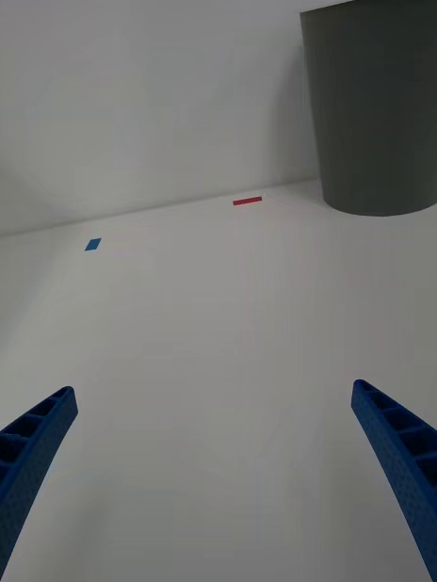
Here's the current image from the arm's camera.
- Could you estimate how far the gray bin is from the camera? Measure in centimetres. Tell me briefly.
- Roughly 38.7 centimetres.
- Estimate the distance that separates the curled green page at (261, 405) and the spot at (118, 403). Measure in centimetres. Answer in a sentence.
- I can't spot any curled green page.
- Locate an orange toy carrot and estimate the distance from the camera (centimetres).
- I don't see an orange toy carrot.
